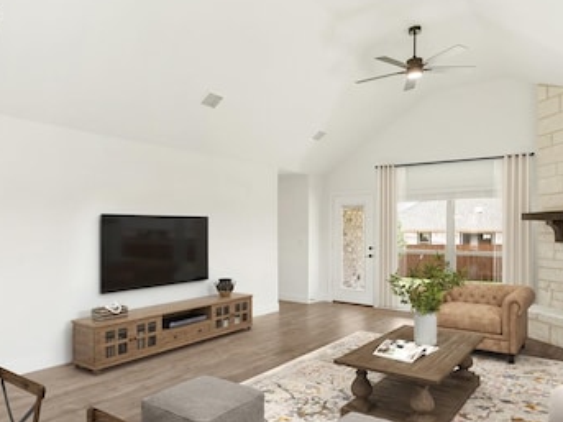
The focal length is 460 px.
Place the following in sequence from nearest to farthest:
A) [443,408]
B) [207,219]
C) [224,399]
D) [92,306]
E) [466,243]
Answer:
[224,399] → [443,408] → [92,306] → [207,219] → [466,243]

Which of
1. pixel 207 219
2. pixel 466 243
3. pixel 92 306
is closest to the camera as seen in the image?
pixel 92 306

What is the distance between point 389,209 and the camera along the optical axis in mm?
8002

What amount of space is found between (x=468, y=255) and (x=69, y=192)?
5916mm

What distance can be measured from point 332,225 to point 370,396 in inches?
204

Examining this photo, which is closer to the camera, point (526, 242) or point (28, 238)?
point (28, 238)

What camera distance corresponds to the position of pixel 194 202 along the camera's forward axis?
602 centimetres

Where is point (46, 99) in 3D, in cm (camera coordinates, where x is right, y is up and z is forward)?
(-215, 102, 397)

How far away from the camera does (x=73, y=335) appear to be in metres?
4.37

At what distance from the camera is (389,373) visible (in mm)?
3246

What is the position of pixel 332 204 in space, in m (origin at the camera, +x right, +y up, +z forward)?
(0.89, 0.11, 8.70)

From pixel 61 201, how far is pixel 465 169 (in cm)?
597

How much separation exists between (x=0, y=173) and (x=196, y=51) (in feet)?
6.96

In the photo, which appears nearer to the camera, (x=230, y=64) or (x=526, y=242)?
(x=230, y=64)

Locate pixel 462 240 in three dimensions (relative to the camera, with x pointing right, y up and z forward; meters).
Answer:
(2.76, -0.47, 7.53)

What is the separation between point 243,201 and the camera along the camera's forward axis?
6.91 meters

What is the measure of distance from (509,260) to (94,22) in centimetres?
621

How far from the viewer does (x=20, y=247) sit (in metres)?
4.03

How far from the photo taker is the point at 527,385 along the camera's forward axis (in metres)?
4.23

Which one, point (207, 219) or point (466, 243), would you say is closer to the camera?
point (207, 219)

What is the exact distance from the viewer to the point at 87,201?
4657 millimetres

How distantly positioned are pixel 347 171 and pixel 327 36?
3.71 metres

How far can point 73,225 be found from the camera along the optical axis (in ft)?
14.8
